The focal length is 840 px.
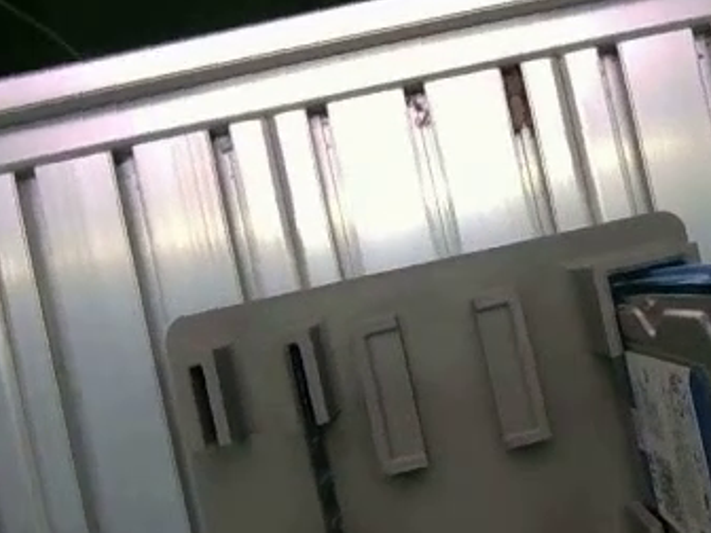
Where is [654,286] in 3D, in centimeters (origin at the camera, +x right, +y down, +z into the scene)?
(8.9, 0.6, 24.1)

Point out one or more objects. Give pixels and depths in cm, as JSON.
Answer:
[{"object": "disk", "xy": [699, 434], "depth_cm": 21.7}]

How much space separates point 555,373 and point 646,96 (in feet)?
0.387

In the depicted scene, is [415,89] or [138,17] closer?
[415,89]

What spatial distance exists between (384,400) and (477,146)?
0.352ft

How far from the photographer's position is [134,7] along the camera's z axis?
47.22 inches

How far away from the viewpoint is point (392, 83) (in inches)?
13.44

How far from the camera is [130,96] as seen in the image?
1.167 ft

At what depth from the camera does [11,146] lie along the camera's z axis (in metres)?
0.353

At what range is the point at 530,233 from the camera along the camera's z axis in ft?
1.088

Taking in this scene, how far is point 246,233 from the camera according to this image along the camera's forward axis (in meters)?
0.347

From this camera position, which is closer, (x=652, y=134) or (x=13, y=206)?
(x=652, y=134)

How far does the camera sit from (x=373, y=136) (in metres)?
0.340

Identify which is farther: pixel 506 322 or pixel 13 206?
pixel 13 206

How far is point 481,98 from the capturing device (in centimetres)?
33.6

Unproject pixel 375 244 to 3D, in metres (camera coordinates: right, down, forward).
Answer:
(0.009, -0.009, 0.338)

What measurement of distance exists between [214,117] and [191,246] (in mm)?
53

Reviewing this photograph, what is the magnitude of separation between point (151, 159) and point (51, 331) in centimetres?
8.0
